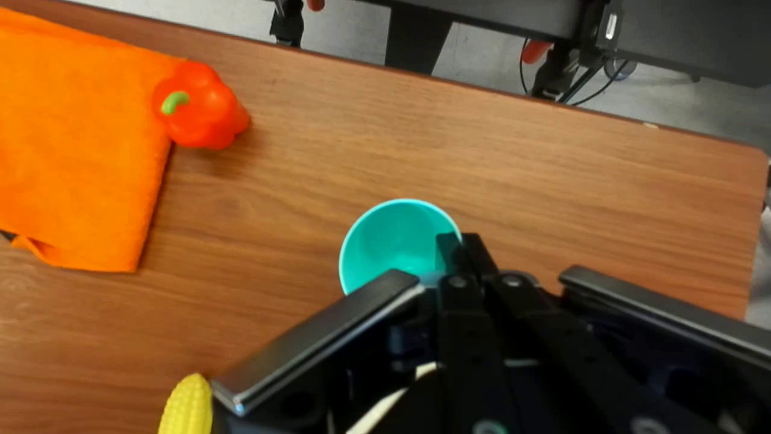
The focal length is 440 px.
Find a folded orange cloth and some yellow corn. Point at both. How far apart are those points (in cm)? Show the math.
Folded orange cloth: pixel (78, 150), depth ≈ 30.6 cm
Yellow corn: pixel (188, 404), depth ≈ 28.7 cm
Difference in the image plane ≈ 18.8 cm
Depth difference = 30.6 - 28.7 = 1.9 cm
Distance = sqrt(difference in the image plane^2 + depth difference^2) = sqrt(18.8^2 + 1.9^2) = 18.9 cm
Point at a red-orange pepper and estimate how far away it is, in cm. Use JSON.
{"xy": [201, 111], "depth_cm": 26.9}
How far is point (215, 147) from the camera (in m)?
0.298
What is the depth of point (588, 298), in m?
0.119
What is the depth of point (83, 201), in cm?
30.5
